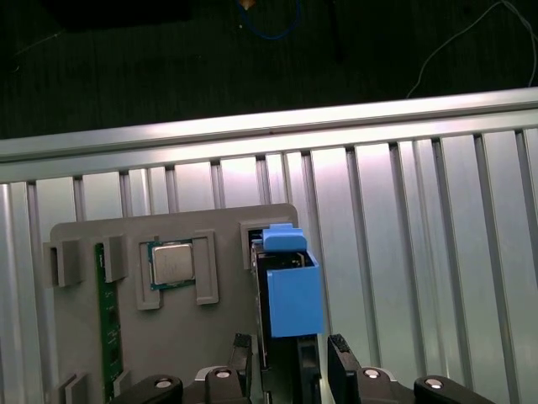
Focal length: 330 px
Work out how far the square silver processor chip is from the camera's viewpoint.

26.7 centimeters

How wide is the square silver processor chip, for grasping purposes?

3.1 centimeters

